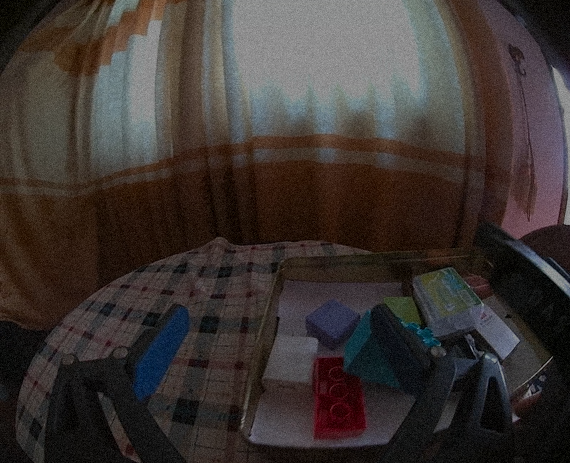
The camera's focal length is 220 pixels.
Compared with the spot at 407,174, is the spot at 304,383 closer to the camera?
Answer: Yes.
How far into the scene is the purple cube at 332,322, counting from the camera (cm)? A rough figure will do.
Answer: 18 cm.
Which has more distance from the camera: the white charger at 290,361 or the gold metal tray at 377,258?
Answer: The gold metal tray.
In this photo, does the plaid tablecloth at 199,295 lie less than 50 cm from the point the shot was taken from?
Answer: Yes.
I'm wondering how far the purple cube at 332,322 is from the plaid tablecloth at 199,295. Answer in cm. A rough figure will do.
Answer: 17 cm.
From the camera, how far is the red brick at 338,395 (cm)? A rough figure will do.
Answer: 12 cm.
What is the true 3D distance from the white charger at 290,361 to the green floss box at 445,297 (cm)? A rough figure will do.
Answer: 14 cm.
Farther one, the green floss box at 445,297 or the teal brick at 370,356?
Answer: The green floss box.
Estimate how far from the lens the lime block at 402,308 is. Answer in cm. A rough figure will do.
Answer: 17 cm.
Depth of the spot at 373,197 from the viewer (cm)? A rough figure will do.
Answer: 45 cm.
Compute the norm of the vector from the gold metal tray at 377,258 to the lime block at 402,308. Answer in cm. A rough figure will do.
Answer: 8 cm.
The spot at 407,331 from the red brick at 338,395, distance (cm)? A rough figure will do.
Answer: 8 cm.
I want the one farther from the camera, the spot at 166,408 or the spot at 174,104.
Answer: The spot at 174,104.
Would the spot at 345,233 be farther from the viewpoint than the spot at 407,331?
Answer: Yes.
